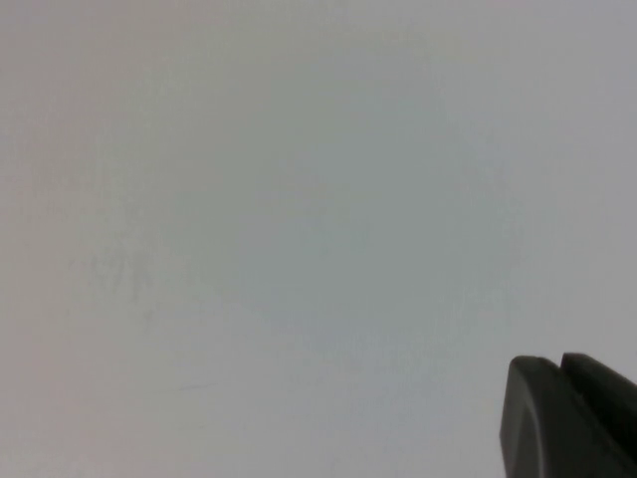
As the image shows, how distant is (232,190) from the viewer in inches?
16.87

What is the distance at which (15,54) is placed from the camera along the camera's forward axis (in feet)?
1.422

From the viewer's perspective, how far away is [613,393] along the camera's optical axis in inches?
3.80

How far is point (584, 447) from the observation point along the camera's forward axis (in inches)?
3.14

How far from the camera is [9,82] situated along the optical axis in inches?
17.05

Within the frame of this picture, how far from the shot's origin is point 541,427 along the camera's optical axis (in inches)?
3.48

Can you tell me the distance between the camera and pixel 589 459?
0.077m

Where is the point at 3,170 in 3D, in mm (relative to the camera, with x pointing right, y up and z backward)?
(-225, 53, -432)

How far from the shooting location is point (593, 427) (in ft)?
0.280

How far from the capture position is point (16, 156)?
43.2 cm
